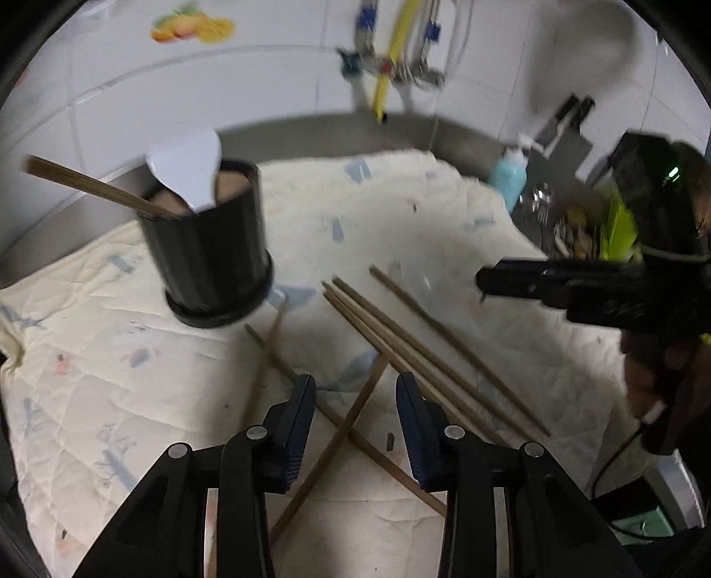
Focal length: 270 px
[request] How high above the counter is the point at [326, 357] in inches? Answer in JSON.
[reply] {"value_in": 0.0}
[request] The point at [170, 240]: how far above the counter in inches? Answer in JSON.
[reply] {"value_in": 3.6}
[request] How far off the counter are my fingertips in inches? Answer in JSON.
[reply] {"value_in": 2.7}
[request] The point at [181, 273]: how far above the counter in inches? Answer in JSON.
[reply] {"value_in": 2.4}
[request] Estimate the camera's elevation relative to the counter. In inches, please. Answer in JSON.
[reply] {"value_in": 7.5}
